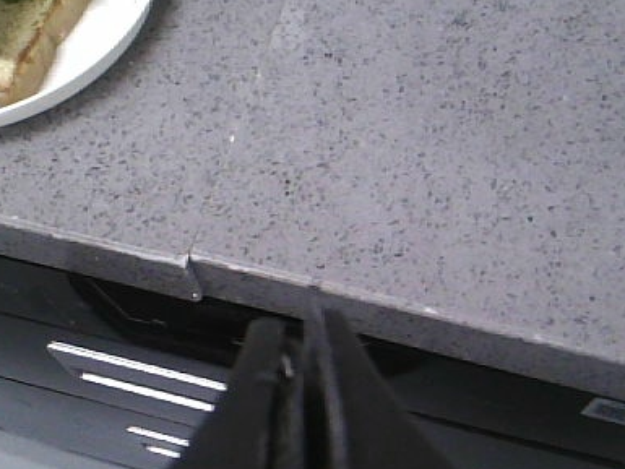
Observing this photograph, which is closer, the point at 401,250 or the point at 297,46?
the point at 401,250

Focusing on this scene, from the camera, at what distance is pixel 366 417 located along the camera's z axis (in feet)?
0.284

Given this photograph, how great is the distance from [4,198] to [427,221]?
0.574 feet

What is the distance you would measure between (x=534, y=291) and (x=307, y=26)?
158 millimetres

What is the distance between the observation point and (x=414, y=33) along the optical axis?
0.363 meters

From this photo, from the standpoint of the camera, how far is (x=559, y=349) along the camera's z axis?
296 mm

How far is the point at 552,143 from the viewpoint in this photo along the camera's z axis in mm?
333

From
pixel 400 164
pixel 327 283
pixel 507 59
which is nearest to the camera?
pixel 327 283

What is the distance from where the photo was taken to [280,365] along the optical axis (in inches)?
3.85

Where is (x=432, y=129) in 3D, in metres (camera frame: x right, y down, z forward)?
(0.051, -0.045, 0.339)

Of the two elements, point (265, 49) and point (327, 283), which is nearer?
point (327, 283)

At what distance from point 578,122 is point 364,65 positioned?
0.094 metres

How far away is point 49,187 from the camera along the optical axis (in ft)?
1.091

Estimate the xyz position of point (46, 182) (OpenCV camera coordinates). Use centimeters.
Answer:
(-11.2, -2.2, 33.3)

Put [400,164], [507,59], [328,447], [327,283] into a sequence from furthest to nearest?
[507,59] > [400,164] > [327,283] > [328,447]

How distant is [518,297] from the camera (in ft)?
0.995

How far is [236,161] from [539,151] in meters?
0.126

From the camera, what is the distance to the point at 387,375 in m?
0.434

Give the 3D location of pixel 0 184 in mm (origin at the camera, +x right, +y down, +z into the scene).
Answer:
(-131, -21, 334)

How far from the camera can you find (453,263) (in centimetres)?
31.0

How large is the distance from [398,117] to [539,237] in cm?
7.7

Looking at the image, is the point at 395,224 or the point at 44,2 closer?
the point at 395,224

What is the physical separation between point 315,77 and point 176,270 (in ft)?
0.352
